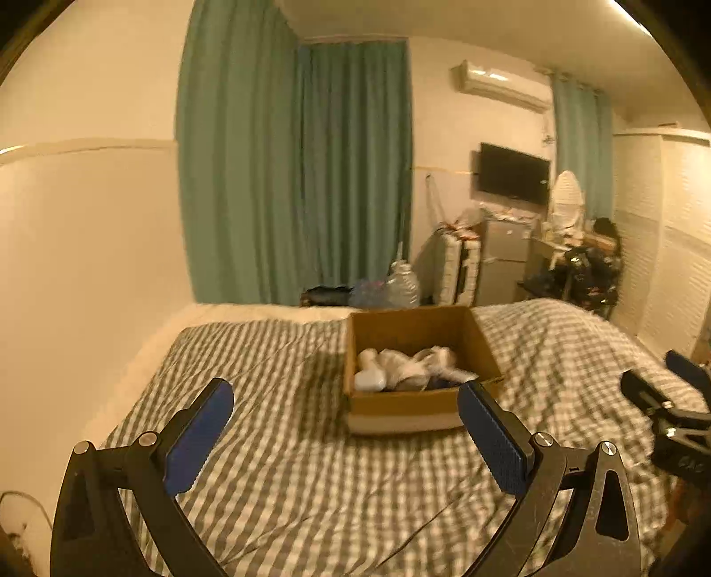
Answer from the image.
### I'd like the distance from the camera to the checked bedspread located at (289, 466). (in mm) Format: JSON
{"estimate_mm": 288}

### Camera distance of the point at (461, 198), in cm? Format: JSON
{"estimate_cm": 195.1}

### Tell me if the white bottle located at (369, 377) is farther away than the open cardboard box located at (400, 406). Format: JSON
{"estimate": true}

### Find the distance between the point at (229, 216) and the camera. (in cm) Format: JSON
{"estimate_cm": 101.6}

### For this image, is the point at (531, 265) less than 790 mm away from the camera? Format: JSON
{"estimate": false}

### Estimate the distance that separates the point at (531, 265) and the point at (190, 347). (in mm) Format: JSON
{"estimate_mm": 2263}

